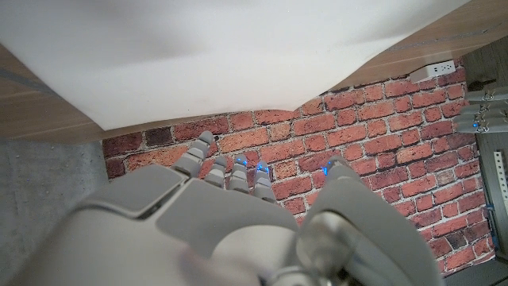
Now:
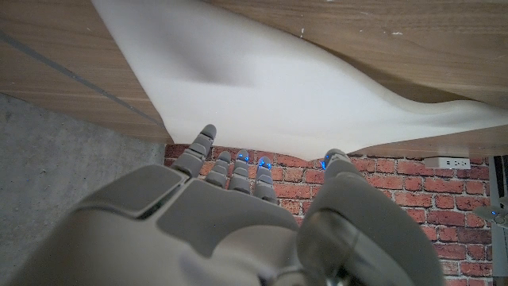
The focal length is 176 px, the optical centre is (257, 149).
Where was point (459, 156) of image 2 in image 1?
[444, 60]
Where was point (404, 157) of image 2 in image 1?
[390, 78]
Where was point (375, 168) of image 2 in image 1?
[364, 98]
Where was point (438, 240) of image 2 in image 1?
[433, 153]
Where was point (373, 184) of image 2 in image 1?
[366, 116]
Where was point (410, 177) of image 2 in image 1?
[399, 98]
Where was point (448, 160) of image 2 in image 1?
[435, 67]
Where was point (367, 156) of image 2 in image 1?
[354, 87]
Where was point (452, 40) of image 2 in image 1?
out of view
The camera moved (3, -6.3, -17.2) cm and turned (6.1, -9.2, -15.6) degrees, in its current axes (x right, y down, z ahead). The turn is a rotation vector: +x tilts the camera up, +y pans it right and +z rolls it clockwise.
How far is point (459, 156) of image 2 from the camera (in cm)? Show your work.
Same point in image 1: (444, 60)
Lens distortion: small, but non-square pixels can throw off triangulation
Depth by eye ~ 76.4 cm
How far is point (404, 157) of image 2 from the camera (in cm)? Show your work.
Same point in image 1: (390, 78)
Lens distortion: small, but non-square pixels can throw off triangulation
Depth by eye ~ 85.7 cm
